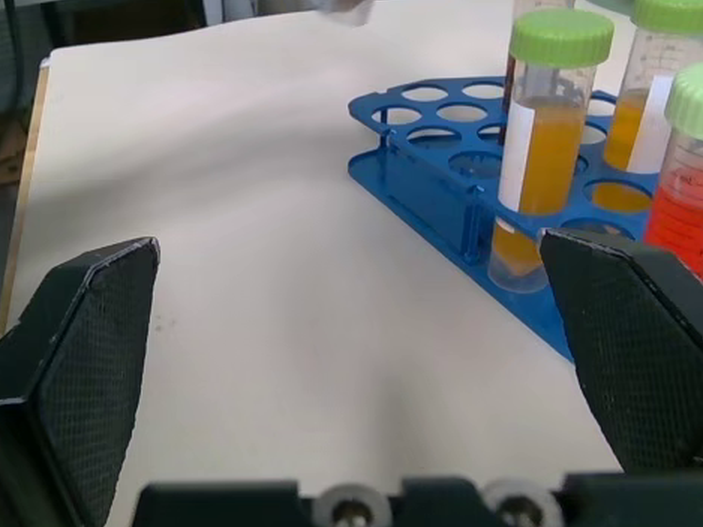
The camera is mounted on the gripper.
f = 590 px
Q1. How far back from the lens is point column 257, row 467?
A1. around 19.9 centimeters

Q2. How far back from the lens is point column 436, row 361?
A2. around 23.4 centimeters

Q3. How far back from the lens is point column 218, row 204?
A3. around 33.0 centimeters

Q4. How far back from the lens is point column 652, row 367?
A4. around 7.6 centimeters

